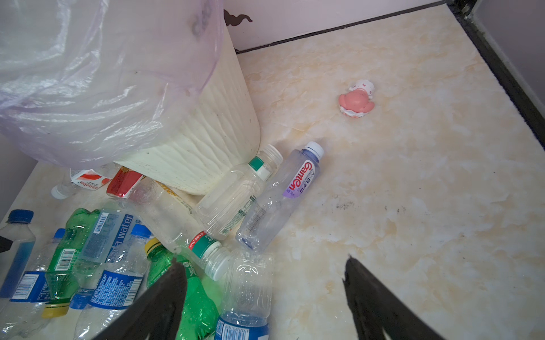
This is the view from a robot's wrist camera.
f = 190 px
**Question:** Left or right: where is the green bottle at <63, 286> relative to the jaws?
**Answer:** Left for the green bottle at <63, 286>.

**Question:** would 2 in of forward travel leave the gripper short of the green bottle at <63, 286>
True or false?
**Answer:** true

